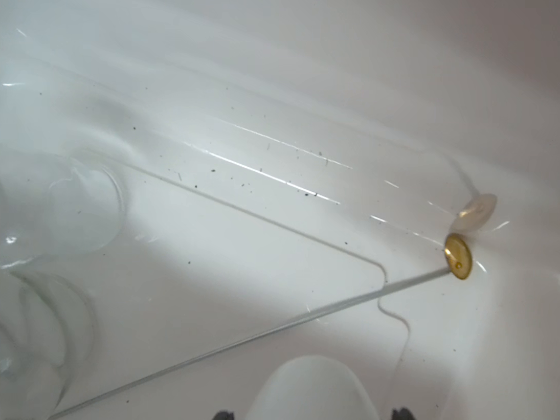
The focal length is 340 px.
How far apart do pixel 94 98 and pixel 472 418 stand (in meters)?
0.24

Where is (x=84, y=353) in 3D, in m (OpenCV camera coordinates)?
(-0.103, 0.072, 0.188)

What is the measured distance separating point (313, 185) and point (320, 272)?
0.04 meters

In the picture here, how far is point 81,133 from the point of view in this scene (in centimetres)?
18.8

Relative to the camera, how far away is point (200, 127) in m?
0.18

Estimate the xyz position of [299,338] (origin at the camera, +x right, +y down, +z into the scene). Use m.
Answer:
(0.011, 0.062, 0.171)

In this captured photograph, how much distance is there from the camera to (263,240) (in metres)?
0.17

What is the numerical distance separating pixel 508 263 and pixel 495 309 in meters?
0.02

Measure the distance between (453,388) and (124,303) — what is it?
0.17 meters

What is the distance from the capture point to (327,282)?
0.554 feet

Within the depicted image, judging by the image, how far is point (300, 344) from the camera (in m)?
0.17

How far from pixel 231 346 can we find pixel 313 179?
91 millimetres

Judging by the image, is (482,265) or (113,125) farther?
(113,125)

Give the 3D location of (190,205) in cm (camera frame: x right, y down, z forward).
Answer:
(-4.4, -0.1, 18.0)

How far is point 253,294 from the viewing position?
175 millimetres

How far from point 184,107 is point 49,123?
0.07 metres

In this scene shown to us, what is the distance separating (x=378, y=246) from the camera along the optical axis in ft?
0.54

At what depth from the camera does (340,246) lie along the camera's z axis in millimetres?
168

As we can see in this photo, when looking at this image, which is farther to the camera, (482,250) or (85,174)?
(85,174)

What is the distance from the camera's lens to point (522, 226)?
156 millimetres

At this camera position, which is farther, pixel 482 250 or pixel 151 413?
pixel 151 413
